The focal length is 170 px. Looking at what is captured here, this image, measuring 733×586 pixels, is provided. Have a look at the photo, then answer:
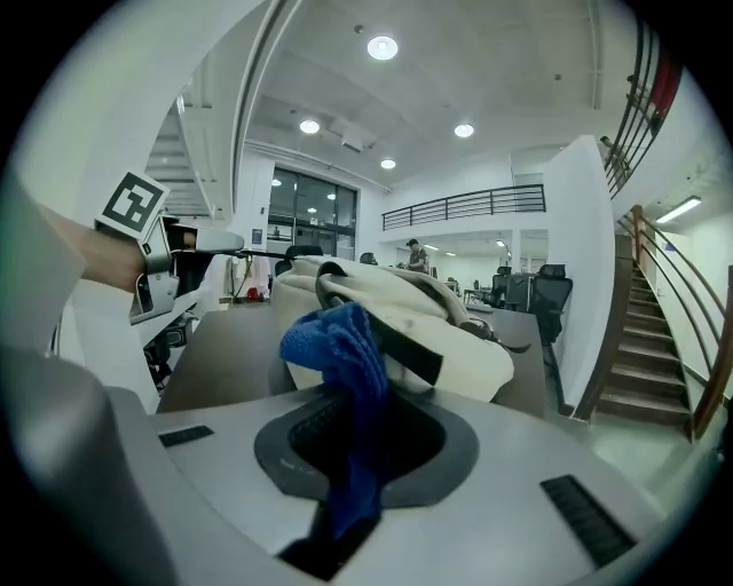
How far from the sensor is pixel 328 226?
6.085 meters

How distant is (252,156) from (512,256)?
8073mm

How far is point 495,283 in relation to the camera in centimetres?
303.0

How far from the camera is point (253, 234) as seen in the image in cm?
431.5

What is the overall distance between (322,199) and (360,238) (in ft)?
6.781

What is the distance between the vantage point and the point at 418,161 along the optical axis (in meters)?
5.537

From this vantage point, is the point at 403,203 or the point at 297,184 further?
the point at 403,203

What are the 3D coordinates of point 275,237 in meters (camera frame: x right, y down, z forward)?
(-3.061, -1.806, 4.966)

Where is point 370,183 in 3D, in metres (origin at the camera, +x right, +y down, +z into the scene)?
(-0.030, -4.691, 6.609)

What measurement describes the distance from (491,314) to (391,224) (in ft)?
22.893

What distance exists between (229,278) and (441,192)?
23.722 ft

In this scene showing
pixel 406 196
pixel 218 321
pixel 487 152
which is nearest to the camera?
pixel 218 321

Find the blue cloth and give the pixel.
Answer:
(338, 342)

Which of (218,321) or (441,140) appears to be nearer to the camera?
(218,321)

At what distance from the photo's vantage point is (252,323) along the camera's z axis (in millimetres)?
442

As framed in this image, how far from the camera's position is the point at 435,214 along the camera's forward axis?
555.0cm

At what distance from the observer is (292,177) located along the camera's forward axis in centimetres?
497.4

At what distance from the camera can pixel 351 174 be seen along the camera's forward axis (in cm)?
584.5
